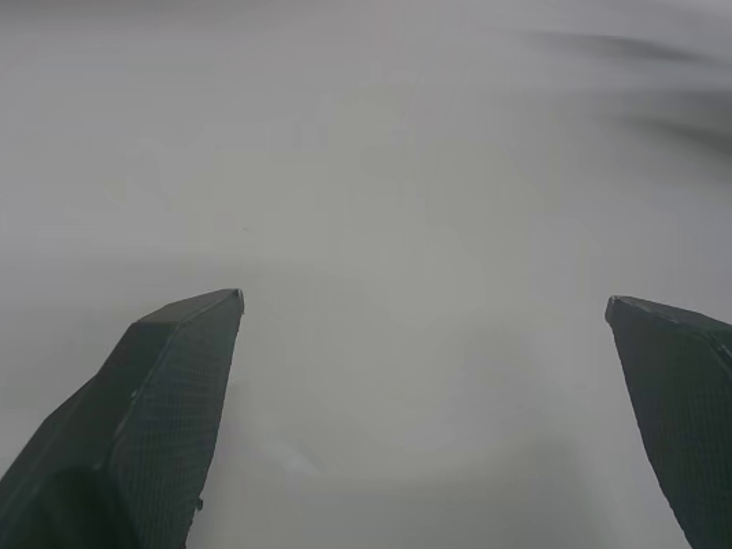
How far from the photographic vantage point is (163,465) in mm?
69

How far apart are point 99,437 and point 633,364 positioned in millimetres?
80

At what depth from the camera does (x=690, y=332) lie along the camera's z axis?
0.074 m

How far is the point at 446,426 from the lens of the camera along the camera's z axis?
109 millimetres

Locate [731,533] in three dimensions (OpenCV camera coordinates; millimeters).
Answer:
(45, 32, 64)

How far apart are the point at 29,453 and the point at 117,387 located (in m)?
0.011

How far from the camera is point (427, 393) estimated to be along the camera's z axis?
113mm

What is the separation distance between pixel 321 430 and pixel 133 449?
4.6 cm

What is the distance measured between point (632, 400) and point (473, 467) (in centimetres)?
3.2

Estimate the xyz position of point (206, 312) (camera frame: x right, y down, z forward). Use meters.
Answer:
(-0.025, 0.006, 0.084)

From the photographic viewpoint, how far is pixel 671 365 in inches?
3.10

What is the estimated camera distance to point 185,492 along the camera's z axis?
0.243 feet

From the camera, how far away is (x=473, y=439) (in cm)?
10.7

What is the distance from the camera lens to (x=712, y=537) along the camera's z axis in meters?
0.067

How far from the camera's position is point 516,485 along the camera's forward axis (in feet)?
0.329

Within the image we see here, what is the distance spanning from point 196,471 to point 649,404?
2.77 inches

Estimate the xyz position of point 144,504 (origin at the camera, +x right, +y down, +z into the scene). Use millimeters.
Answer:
(-26, 27, 64)
